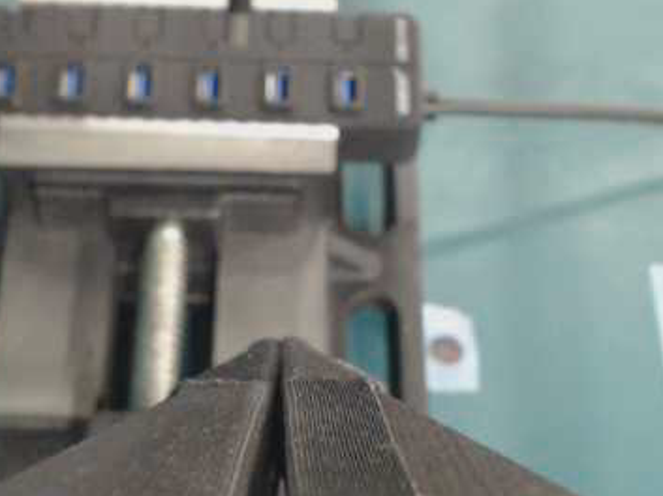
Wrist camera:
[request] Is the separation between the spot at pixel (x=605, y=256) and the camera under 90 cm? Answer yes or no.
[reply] yes
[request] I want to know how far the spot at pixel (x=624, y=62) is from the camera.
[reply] 43.2 cm
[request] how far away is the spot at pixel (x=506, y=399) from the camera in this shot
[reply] 36.1 cm
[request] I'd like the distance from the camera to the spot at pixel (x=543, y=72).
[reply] 42.8 cm
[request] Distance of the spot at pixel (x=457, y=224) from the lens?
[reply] 39.3 cm
